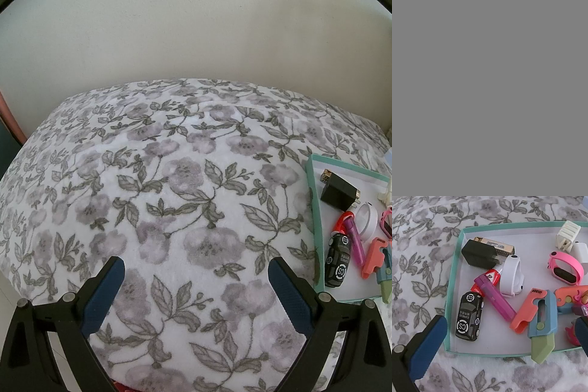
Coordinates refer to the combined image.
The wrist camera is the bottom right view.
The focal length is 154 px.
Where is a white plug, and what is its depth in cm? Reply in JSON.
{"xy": [582, 255], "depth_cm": 22.6}
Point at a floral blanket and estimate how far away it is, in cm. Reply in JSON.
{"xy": [406, 255], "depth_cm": 31.6}
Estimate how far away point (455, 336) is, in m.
0.215
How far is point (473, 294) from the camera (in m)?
0.218
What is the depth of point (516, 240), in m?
0.305
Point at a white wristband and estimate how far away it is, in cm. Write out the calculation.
Location: (512, 276)
Endpoints: (509, 296), (515, 255)
Apparent size = sqrt((515 - 509)^2 + (296 - 255)^2) = 41 px
Actual size: about 6.2 cm
Depth = focal length * actual size / apparent size = 154 * 6.2 / 41 = 23.3 cm
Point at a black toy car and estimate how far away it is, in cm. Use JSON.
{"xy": [469, 320], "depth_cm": 19.7}
